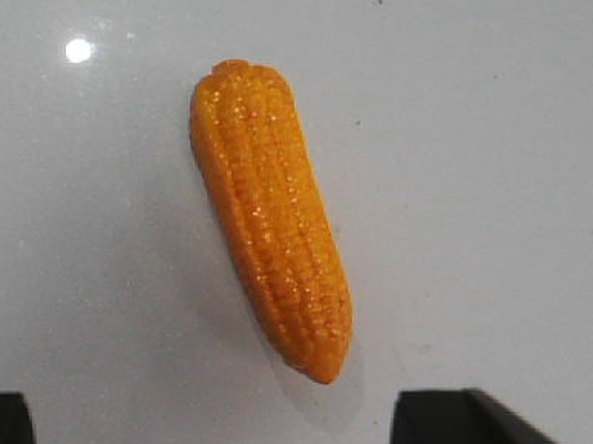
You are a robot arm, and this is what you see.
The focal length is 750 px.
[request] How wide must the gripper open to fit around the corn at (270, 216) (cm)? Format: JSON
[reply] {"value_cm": 4.1}
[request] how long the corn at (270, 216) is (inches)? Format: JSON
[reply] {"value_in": 5.4}
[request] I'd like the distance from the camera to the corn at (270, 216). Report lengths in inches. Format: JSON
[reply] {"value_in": 11.5}
